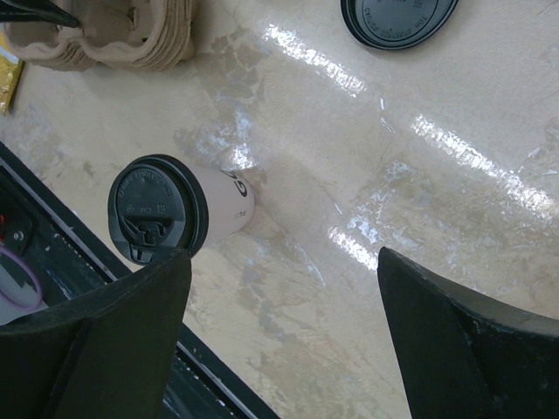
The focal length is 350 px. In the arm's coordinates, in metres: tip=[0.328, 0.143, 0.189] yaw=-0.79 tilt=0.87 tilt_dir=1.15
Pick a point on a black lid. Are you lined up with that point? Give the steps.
Black lid: at (381, 24)
Going straight down, the gripper lands at: (361, 220)
Offset right in the image ≈ 0.016 m
Offset up in the image ≈ 0.165 m
Image right, in the arm's axes = (cos(yaw), sin(yaw)) = (cos(-0.79), sin(-0.79)) = (0.704, -0.710)
Image up, in the arm's axes = (-sin(yaw), cos(yaw)) = (0.710, 0.704)
Move = offset right × image right + offset up × image up = 0.016 × (0.704, -0.710) + 0.165 × (0.710, 0.704) = (0.128, 0.105) m
New position = tip + move = (0.328, 0.143) + (0.128, 0.105) = (0.456, 0.248) m
Distance to move = √(0.128² + 0.105²) = 0.166 m
Lined up (within 0.02 m)? 0.166 ≥ 0.02, so no
